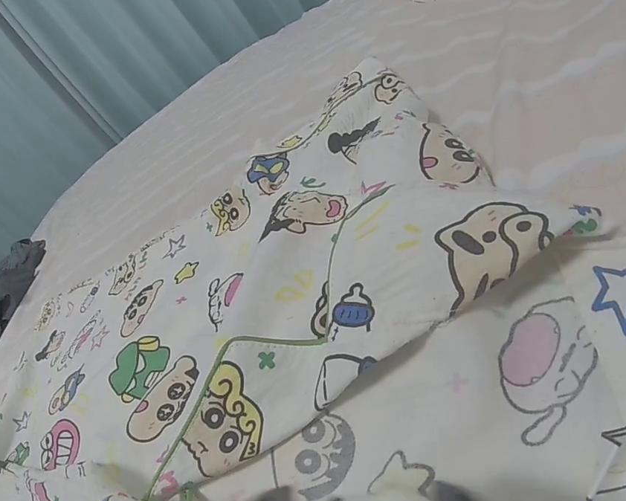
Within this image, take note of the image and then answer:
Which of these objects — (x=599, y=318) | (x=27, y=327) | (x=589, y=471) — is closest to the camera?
(x=589, y=471)

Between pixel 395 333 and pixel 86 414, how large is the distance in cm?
23.5

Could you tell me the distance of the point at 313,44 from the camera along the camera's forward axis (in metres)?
0.647

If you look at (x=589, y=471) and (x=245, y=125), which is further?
(x=245, y=125)

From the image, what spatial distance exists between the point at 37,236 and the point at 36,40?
0.911m

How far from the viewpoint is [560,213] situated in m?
0.114

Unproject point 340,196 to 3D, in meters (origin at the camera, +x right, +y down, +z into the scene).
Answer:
(0.017, -0.033, 0.238)

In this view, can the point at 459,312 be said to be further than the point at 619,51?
No

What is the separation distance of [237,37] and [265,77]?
3.193 feet

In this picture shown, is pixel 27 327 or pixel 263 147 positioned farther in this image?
pixel 27 327

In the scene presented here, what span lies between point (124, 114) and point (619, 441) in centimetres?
192.5

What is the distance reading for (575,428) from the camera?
0.089 metres

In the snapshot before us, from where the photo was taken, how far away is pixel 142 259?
366mm

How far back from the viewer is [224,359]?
0.520 feet

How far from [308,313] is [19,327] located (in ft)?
2.078

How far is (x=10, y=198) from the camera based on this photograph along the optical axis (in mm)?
1861

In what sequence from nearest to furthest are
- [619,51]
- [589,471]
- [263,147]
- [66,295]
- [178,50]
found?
[589,471] < [619,51] < [263,147] < [66,295] < [178,50]

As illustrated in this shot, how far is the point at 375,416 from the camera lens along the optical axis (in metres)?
0.124

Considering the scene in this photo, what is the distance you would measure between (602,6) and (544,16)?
5.1cm

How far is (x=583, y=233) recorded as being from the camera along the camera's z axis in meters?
0.113

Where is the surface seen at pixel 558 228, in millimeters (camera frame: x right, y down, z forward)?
(80, -9, 111)

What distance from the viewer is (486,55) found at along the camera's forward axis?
0.279 meters

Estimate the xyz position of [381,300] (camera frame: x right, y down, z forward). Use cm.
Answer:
(2.5, 1.8, 14.0)
